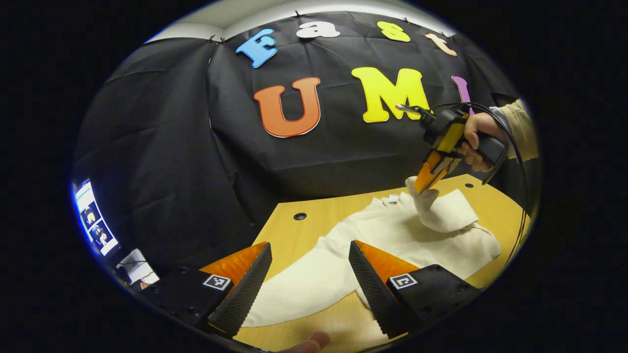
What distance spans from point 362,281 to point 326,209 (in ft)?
1.71

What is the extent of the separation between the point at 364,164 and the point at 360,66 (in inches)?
18.97

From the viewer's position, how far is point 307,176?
0.67 metres

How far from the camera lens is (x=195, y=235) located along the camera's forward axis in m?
0.57

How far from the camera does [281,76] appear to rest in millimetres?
539

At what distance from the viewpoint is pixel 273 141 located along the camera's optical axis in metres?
0.64

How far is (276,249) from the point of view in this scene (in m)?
0.42

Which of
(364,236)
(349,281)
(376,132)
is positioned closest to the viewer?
(349,281)

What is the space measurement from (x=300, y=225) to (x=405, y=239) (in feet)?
1.14

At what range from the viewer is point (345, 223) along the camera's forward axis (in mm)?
464

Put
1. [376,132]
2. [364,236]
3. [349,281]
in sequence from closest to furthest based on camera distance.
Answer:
[349,281]
[364,236]
[376,132]

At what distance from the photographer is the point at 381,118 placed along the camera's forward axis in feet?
1.71

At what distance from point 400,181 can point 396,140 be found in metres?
0.20

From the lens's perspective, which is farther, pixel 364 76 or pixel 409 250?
pixel 364 76

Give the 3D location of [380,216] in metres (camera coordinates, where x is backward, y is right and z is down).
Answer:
(-0.461, 0.220, 0.134)

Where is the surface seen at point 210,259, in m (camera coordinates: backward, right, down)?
(-0.609, -0.552, 0.484)

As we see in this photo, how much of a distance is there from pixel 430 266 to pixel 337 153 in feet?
1.90

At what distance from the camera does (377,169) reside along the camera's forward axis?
607mm

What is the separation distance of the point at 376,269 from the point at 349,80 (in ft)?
2.21

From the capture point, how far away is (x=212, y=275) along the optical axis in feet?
0.21

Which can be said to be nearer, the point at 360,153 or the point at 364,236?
the point at 364,236

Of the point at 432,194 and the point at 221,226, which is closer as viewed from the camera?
the point at 432,194

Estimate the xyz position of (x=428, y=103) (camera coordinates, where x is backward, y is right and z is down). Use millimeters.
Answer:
(-450, 490, -370)
